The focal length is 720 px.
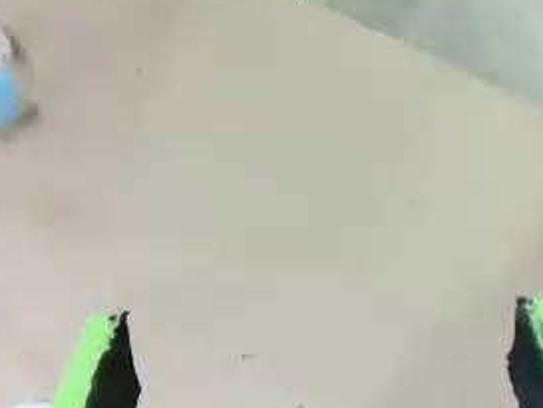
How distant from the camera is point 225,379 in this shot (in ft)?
0.98

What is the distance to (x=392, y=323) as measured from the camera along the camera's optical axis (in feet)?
0.96

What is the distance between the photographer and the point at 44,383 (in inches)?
12.43

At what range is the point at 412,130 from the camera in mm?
345

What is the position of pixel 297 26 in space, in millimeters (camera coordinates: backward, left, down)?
(-402, -15, -101)

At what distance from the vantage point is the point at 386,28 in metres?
1.62

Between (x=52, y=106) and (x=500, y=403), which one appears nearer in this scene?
(x=500, y=403)

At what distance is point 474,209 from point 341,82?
10.5cm

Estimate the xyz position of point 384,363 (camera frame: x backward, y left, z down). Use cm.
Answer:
(-28.5, -4.5, 6.5)

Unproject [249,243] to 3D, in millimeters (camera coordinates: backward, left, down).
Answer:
(-332, 10, 19)

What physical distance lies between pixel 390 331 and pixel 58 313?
15.8cm

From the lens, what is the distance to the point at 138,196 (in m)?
0.36

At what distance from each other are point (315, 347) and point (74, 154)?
0.18m

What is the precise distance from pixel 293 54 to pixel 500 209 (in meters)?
0.15

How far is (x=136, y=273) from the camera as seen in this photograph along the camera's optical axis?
0.34 m

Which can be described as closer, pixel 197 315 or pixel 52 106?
pixel 197 315

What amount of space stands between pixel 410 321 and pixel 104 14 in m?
0.29

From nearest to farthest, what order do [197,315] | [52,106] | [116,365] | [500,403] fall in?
[116,365] < [500,403] < [197,315] < [52,106]

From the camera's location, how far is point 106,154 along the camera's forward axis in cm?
38.4

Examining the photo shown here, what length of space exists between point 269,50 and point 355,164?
9.6 cm

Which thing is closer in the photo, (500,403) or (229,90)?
(500,403)

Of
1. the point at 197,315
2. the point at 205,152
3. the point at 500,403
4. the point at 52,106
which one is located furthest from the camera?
the point at 52,106

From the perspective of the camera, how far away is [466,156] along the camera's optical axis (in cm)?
33.0
